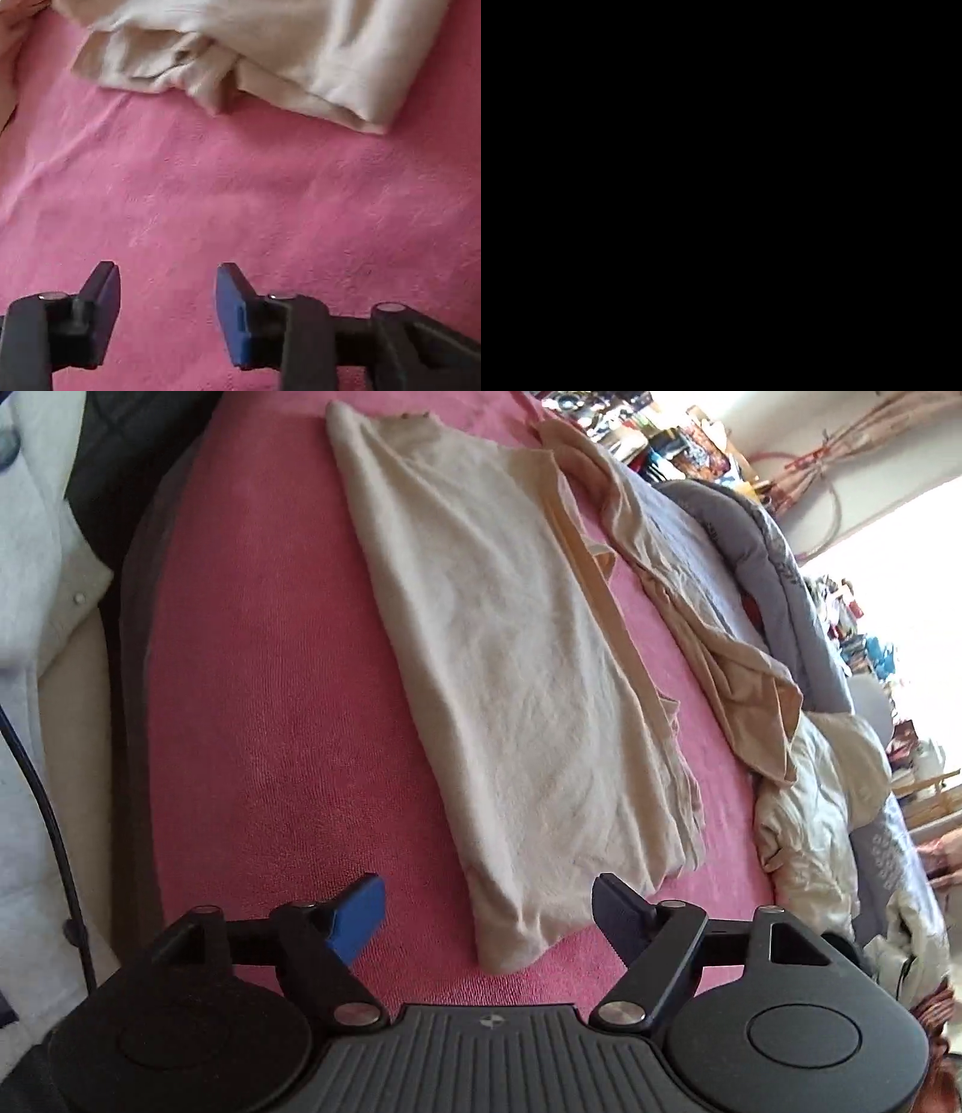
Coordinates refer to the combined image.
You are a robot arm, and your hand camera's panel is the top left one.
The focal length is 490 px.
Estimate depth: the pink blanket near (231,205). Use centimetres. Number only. 19.4
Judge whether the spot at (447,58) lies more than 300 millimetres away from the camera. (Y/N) N.
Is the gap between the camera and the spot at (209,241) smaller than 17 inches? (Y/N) Y.
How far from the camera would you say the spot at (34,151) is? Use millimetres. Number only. 332
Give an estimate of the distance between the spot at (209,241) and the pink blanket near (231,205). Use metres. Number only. 0.017
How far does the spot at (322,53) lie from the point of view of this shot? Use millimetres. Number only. 176
